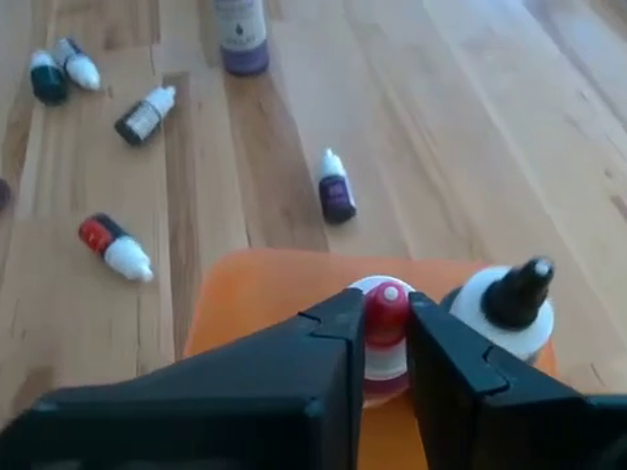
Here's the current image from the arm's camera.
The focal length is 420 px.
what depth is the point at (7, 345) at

It's 22.4 cm away.

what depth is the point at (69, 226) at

It's 26.0 cm away.

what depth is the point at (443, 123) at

It's 28.9 cm away.

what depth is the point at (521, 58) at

It's 32.2 cm away.

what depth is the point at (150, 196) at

It's 26.9 cm away.

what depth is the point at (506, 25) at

It's 34.5 cm away.

